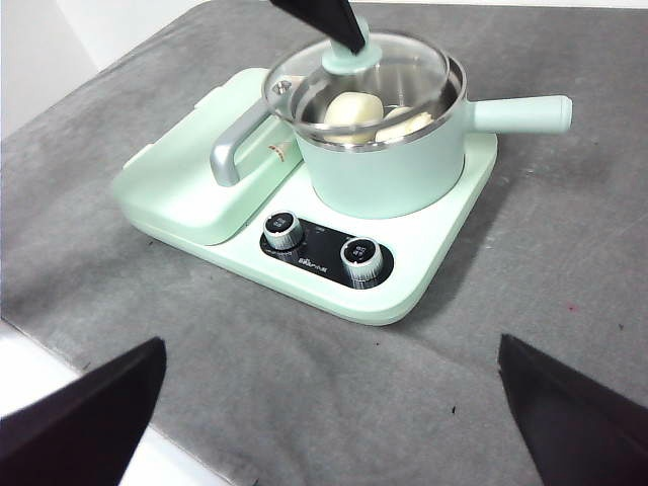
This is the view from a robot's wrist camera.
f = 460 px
what depth is the grey mat at (567, 263) at
Give it in cm.
Answer: 41.0 cm
What's the 3D distance the grey mat at (567, 263) to the spot at pixel (28, 233) in cm?
Answer: 64.6 cm
What depth would a depth sensor at the camera report for the spot at pixel (28, 233) in cm?
Answer: 61.0 cm
Work out whether the spot at pixel (259, 37) or the spot at pixel (533, 409) is the more distant one.
Answer: the spot at pixel (259, 37)
Please tell me the depth of the spot at pixel (186, 212) as seen from the camera. Give it in cm.
Answer: 43.7 cm
What's the camera depth reading for the spot at pixel (333, 166) in cm?
Answer: 38.8 cm
does the spot at pixel (482, 441) sit further than 40 cm away from the lens
Answer: no
